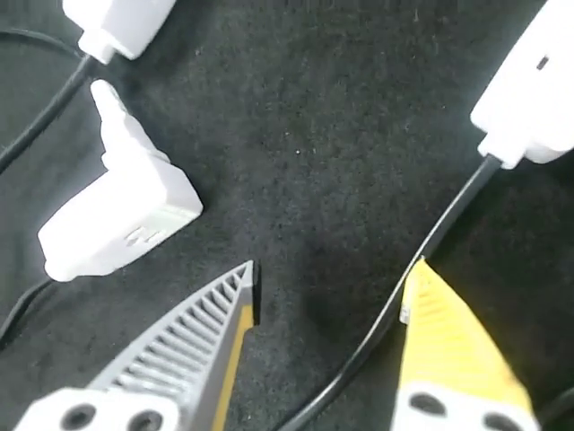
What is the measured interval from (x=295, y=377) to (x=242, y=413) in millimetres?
24

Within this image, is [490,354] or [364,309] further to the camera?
[364,309]

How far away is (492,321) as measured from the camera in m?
0.128

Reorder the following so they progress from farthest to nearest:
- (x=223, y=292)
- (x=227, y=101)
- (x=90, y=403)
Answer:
(x=227, y=101)
(x=223, y=292)
(x=90, y=403)

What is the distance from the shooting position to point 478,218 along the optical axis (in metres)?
0.133

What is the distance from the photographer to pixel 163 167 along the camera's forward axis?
0.142 metres

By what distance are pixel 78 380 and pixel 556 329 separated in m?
0.173

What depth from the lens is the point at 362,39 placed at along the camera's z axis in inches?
5.89

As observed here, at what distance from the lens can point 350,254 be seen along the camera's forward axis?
141 mm

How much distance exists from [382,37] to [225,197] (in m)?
0.083

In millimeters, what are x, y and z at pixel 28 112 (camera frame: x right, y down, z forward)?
(-119, -48, 187)

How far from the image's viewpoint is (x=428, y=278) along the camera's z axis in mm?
116

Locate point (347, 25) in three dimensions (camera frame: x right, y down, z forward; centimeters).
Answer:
(2.3, -7.1, 15.2)

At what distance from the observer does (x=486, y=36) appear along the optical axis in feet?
0.457

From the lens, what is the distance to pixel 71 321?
0.549 ft

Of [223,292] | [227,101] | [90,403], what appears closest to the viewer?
[90,403]

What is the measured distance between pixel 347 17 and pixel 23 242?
165 millimetres

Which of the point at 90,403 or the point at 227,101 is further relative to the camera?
the point at 227,101

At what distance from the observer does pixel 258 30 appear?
16.1 cm

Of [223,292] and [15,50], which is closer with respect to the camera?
[223,292]

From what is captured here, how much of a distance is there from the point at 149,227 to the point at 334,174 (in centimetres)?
6.9

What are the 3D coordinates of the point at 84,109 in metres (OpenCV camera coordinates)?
(-0.089, -0.047, 0.179)

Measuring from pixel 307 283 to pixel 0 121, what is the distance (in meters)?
0.165
